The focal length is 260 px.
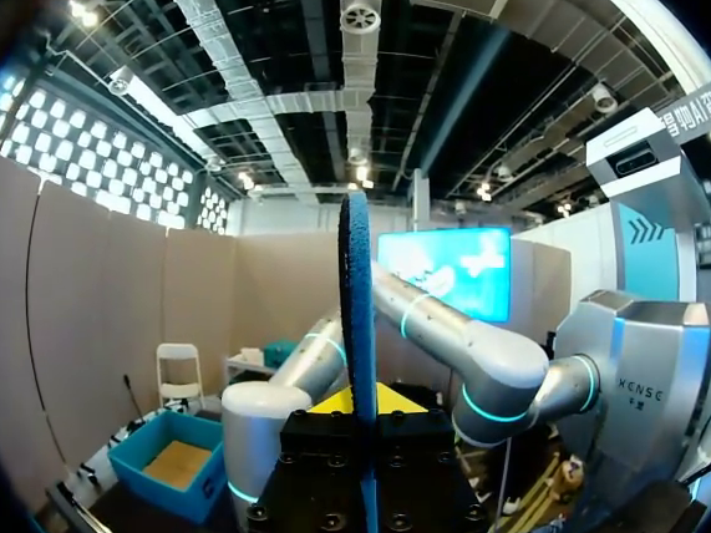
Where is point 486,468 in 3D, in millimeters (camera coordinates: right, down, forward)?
(986, 1535, 1381)

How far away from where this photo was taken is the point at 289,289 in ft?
8.411

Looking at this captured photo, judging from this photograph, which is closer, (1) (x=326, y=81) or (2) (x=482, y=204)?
(1) (x=326, y=81)

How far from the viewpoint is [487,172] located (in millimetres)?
6259

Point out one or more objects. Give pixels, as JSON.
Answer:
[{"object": "insole", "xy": [360, 354]}]

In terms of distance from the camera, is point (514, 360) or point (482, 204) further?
point (482, 204)

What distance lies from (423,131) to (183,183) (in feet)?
20.756

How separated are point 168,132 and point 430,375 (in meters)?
7.053

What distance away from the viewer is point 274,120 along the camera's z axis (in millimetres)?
4439

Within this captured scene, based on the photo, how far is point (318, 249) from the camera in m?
2.536

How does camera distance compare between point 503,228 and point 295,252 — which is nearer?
point 503,228

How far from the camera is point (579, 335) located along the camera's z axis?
1.271 ft

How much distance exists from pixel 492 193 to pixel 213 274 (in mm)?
7510

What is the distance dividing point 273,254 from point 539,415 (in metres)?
2.626

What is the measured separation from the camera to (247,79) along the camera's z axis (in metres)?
3.224

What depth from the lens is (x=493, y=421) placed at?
0.299 m

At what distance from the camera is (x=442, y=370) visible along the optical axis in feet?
6.938

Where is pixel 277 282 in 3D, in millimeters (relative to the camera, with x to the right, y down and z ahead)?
(-799, 152, 2600)
